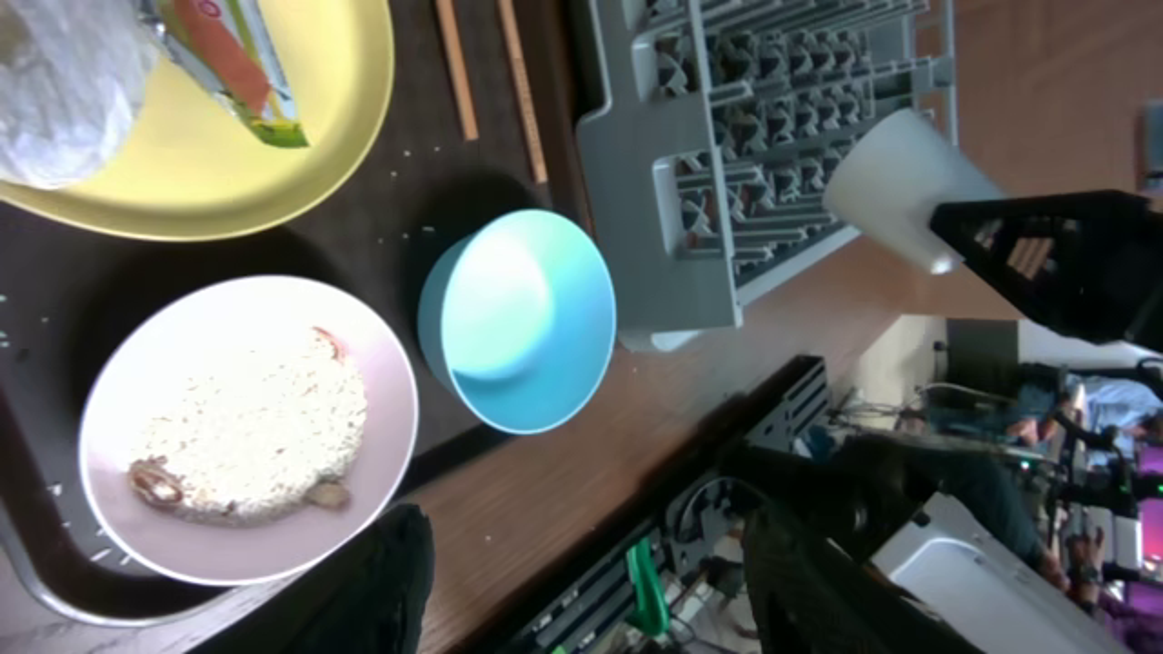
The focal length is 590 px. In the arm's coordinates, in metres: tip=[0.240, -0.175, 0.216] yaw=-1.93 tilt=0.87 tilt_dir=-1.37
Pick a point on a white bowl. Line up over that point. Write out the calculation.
White bowl: at (251, 307)
Where the gripper would land: (223, 390)
Offset right in the picture ≈ 0.007 m
Offset up in the picture ≈ 0.035 m
Picture right, in the arm's axes = (cos(yaw), sin(yaw)) = (cos(-1.93), sin(-1.93)) = (-0.352, -0.936)
Picture up, in the arm's axes = (-sin(yaw), cos(yaw)) = (0.936, -0.352)
Move = offset right × picture right + offset up × picture up = 0.007 × (-0.352, -0.936) + 0.035 × (0.936, -0.352) = (0.030, -0.019) m
New position = tip + move = (0.240, -0.175) + (0.030, -0.019) = (0.270, -0.194) m
Length of the move = √(0.030² + (-0.019)²) = 0.036 m
Lined up to begin with (within 0.02 m)? 0.036 ≥ 0.02, so no
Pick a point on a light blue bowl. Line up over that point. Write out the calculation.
Light blue bowl: at (518, 317)
Where the gripper would land: (223, 390)
Offset right in the picture ≈ 0.161 m
Offset up in the picture ≈ 0.029 m
Picture right, in the arm's axes = (cos(yaw), sin(yaw)) = (cos(-1.93), sin(-1.93)) = (-0.352, -0.936)
Picture up, in the arm's axes = (-sin(yaw), cos(yaw)) = (0.936, -0.352)
Move = offset right × picture right + offset up × picture up = 0.161 × (-0.352, -0.936) + 0.029 × (0.936, -0.352) = (-0.030, -0.161) m
New position = tip + move = (0.240, -0.175) + (-0.030, -0.161) = (0.210, -0.336) m
Length of the move = √((-0.030)² + (-0.161)²) = 0.164 m
Lined up to begin with (within 0.02 m)? 0.164 ≥ 0.02, so no
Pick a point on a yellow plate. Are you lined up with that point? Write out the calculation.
Yellow plate: at (195, 184)
Where the gripper would land: (223, 390)
Offset right in the picture ≈ -0.007 m
Offset up in the picture ≈ 0.085 m
Picture right, in the arm's axes = (cos(yaw), sin(yaw)) = (cos(-1.93), sin(-1.93)) = (-0.352, -0.936)
Picture up, in the arm's axes = (-sin(yaw), cos(yaw)) = (0.936, -0.352)
Move = offset right × picture right + offset up × picture up = -0.007 × (-0.352, -0.936) + 0.085 × (0.936, -0.352) = (0.082, -0.023) m
New position = tip + move = (0.240, -0.175) + (0.082, -0.023) = (0.322, -0.198) m
Length of the move = √(0.082² + (-0.023)²) = 0.085 m
Lined up (within 0.02 m)? 0.085 ≥ 0.02, so no
